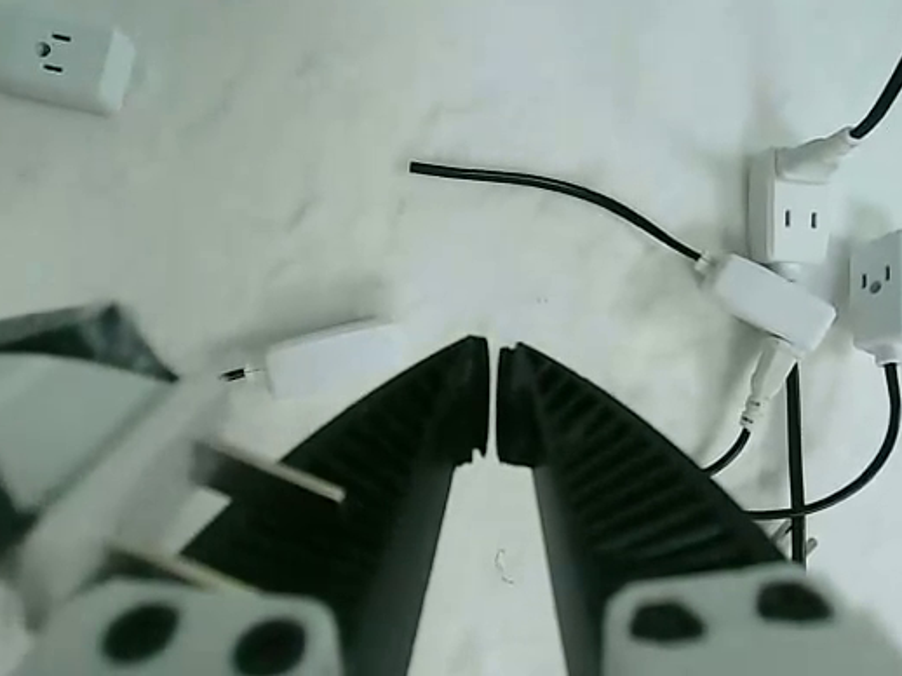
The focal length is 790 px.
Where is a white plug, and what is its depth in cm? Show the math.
Position in the image: (46, 58)
Edges: (42, 100), (58, 20)
Size in pixels = √((58 - 42)² + (100 - 20)²) = 82 px
Real size ≈ 3.4 cm
Depth = focal length · real size / size in pixels = 790 · 3.4 / 82 = 32.8 cm
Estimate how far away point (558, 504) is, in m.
0.098
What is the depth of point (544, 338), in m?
0.332
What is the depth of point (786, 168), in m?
0.331
